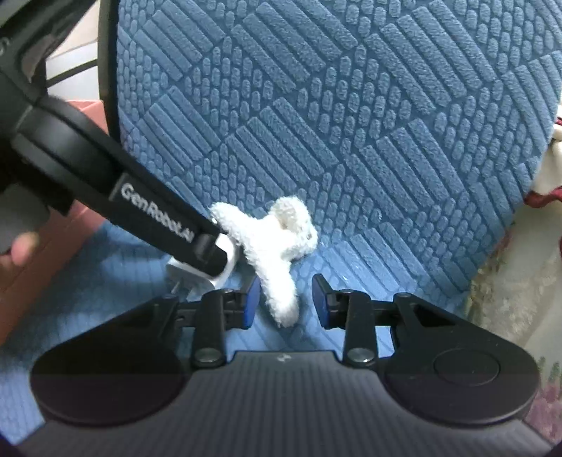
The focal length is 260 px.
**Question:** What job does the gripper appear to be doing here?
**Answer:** Picking up a small fluffy item

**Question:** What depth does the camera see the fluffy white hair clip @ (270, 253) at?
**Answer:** Roughly 17.6 centimeters.

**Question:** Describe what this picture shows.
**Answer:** A black gripper reaches toward a fluffy white object on a blue quilted cloth, while a black tool with white lettering comes in from the left and flowery fabric lies at the right.

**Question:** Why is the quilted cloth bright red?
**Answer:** The quilted cloth is blue, not red.

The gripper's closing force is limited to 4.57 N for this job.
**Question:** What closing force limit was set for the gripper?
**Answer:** 4.57 N

